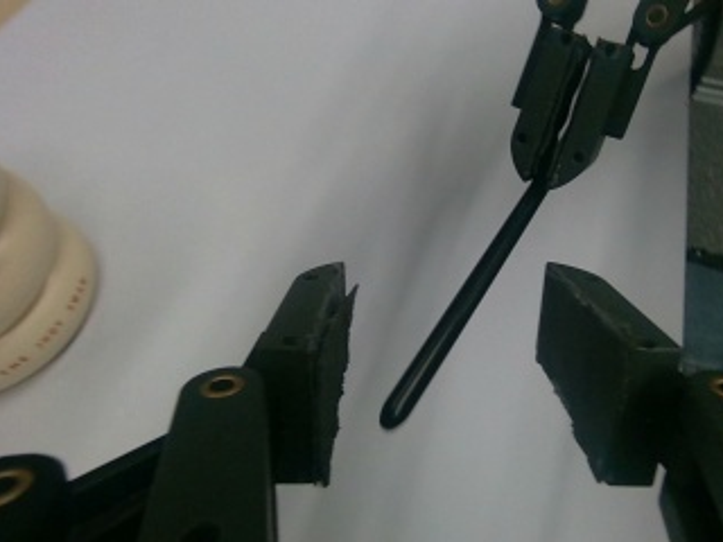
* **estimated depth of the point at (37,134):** 33.5 cm.
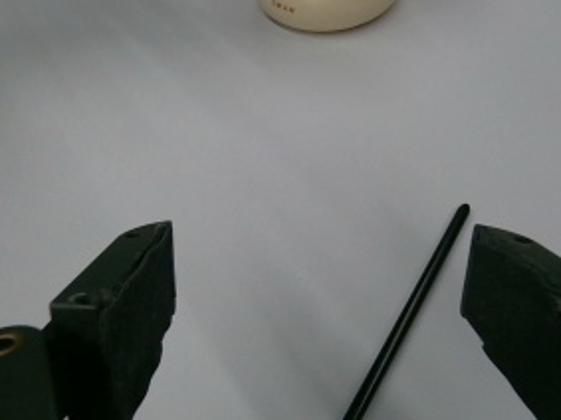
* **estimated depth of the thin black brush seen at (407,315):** 17.5 cm.
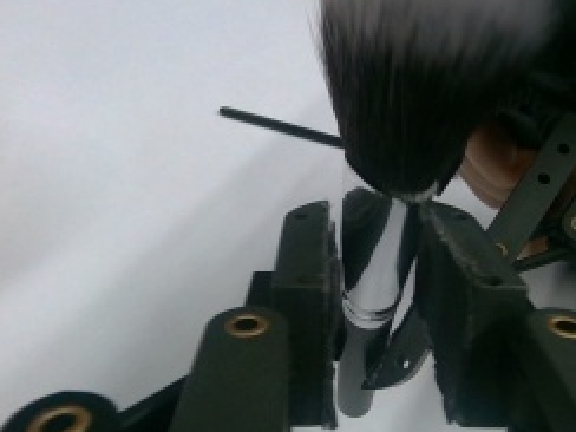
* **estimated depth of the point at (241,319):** 7.4 cm.
